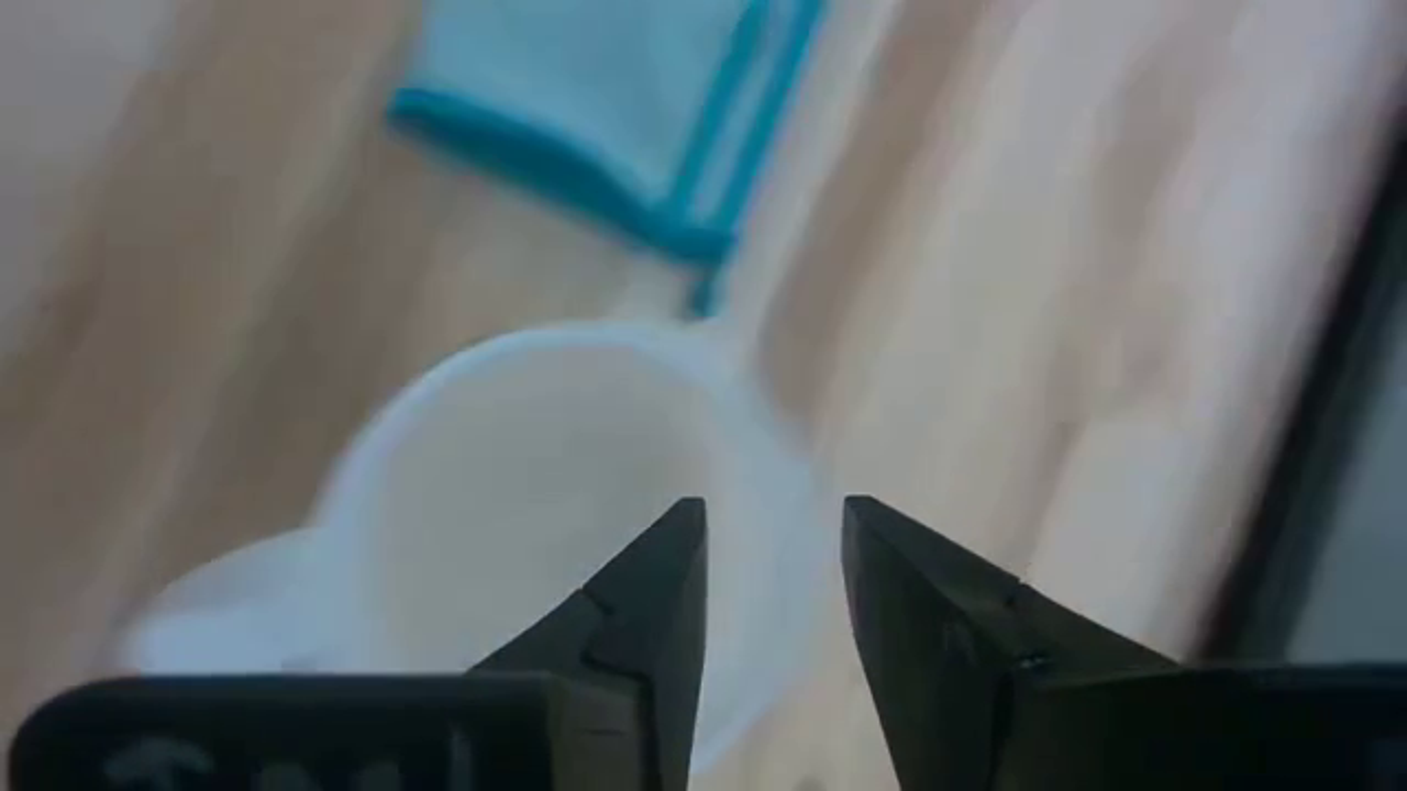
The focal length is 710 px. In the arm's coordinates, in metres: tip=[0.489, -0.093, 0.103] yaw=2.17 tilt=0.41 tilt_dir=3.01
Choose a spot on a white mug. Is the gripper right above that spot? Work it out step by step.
White mug: at (579, 425)
Spot straight below the gripper: (640, 441)
Offset right in the image ≈ -0.019 m
Offset up in the image ≈ 0.006 m
Image right, in the arm's axes = (cos(yaw), sin(yaw)) = (cos(2.17), sin(2.17)) = (-0.564, 0.826)
Image up, in the arm's axes = (-sin(yaw), cos(yaw)) = (-0.826, -0.564)
Move = offset right · image right + offset up · image up = -0.019 · (-0.564, 0.826) + 0.006 · (-0.826, -0.564) = (0.006, -0.019) m
Target = tip + move = (0.489, -0.093) + (0.006, -0.019) = (0.495, -0.112) m
Distance to move = √(0.006² + (-0.019)²) = 0.01992 m
Lined up (within 0.02 m)? 0.01992 < 0.02, so yes
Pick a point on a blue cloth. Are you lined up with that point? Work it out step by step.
Blue cloth: at (607, 97)
Spot straight below the gripper: (640, 441)
Offset right in the image ≈ -0.012 m
Offset up in the image ≈ 0.092 m
Image right, in the arm's axes = (cos(yaw), sin(yaw)) = (cos(2.17), sin(2.17)) = (-0.564, 0.826)
Image up, in the arm's axes = (-sin(yaw), cos(yaw)) = (-0.826, -0.564)
Move = offset right · image right + offset up · image up = -0.012 · (-0.564, 0.826) + 0.092 · (-0.826, -0.564) = (-0.069, -0.062) m
Target = tip + move = (0.489, -0.093) + (-0.069, -0.062) = (0.420, -0.155) m
Distance to move = √((-0.069)² + (-0.062)²) = 0.093 m
Lined up (within 0.02 m)? 0.093 ≥ 0.02, so no
